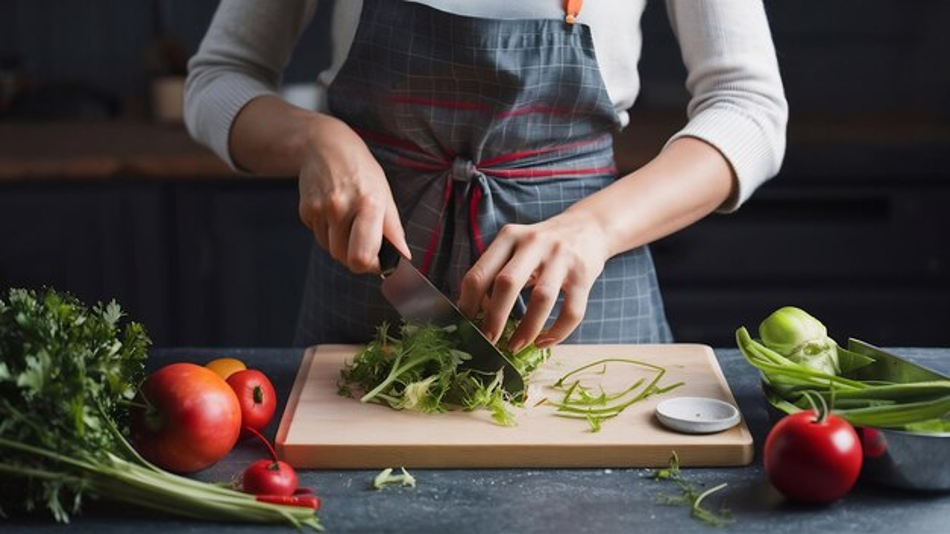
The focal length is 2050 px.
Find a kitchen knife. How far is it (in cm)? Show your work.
Location: (442, 316)
Opposite edges: (380, 260), (522, 390)
Span in pixels = sqrt((522 - 380)^2 + (390 - 260)^2) = 193 px
Actual span: about 16.2 cm
Distance from the camera = focal length * actual span / span in pixels = 2050 * 16.2 / 193 = 172.1 cm
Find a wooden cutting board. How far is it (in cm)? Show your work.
Location: (536, 427)
Opposite edges: (281, 427), (741, 422)
Span in pixels = sqrt((741 - 281)^2 + (427 - 422)^2) = 460 px
Actual span: about 36.0 cm
Distance from the camera = focal length * actual span / span in pixels = 2050 * 36.0 / 460 = 160.4 cm
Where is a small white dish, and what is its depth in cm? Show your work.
Location: (697, 414)
Opposite edges: (657, 413), (739, 417)
Span in pixels = sqrt((739 - 657)^2 + (417 - 413)^2) = 82 px
Actual span: about 6.5 cm
Distance from the camera = focal length * actual span / span in pixels = 2050 * 6.5 / 82 = 162.5 cm
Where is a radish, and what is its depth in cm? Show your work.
Location: (269, 474)
Opposite edges: (245, 427), (283, 495)
Span in pixels = sqrt((283 - 245)^2 + (495 - 427)^2) = 78 px
Actual span: about 5.7 cm
Distance from the camera = focal length * actual span / span in pixels = 2050 * 5.7 / 78 = 149.8 cm
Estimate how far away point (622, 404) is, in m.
1.67
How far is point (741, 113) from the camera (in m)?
1.87
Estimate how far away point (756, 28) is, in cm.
189.9
